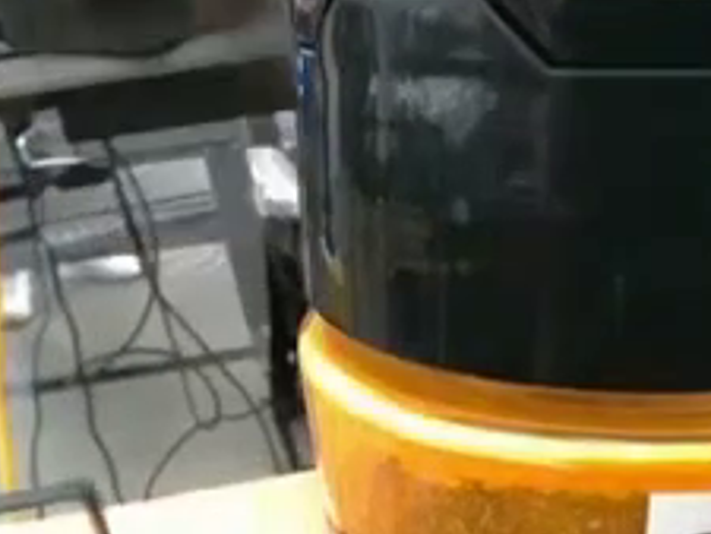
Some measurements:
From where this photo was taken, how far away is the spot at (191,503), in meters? 0.651 m
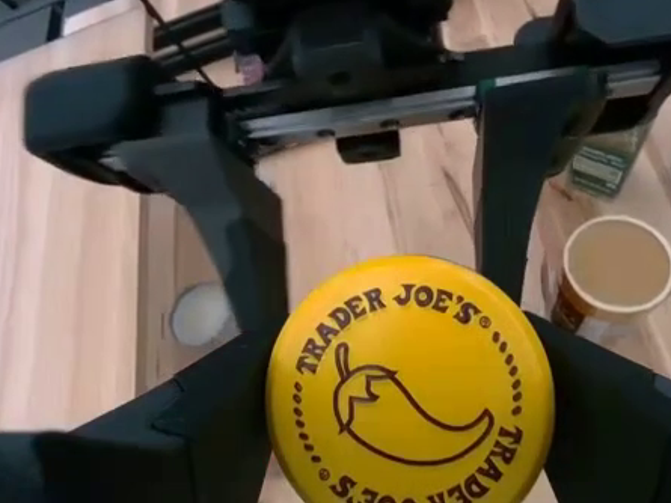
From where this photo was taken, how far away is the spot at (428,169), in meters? 0.446 m
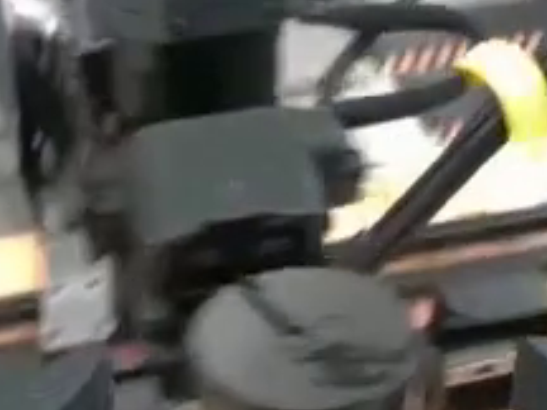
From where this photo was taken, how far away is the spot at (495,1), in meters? 3.221 m
